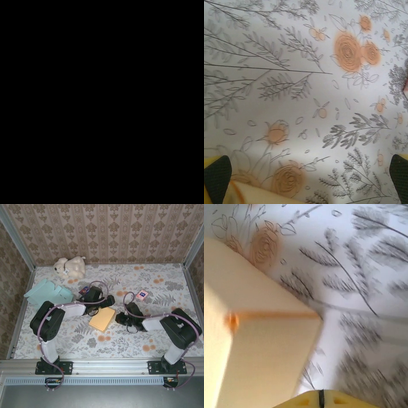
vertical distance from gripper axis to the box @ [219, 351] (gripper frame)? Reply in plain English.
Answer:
You need 0.029 meters up.
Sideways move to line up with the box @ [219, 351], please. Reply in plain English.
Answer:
Best guess: 0.034 meters left.
